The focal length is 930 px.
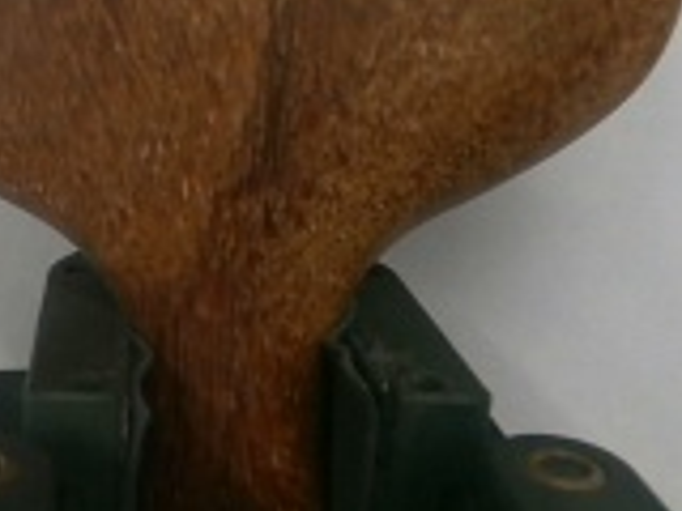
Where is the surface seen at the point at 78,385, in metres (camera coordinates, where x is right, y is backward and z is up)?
(-0.021, -0.070, -0.010)

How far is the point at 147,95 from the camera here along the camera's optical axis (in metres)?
0.078

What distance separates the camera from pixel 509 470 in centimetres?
7.3

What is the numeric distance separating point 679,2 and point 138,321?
0.174 feet

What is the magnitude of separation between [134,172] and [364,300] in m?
0.025

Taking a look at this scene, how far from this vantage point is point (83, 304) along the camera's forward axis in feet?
0.272

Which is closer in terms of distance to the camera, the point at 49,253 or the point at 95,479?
the point at 95,479

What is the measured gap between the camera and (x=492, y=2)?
8.1cm

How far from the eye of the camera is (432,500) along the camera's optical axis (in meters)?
0.077

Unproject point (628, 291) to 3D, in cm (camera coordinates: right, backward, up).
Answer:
(3.2, -11.8, -0.4)

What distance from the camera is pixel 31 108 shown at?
76 millimetres

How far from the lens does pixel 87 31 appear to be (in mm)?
76

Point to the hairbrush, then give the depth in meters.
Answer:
[236,23], 0.078 meters

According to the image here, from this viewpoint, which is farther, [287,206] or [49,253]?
[49,253]

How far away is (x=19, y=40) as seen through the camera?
0.075 m

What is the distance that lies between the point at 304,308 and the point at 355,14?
25mm
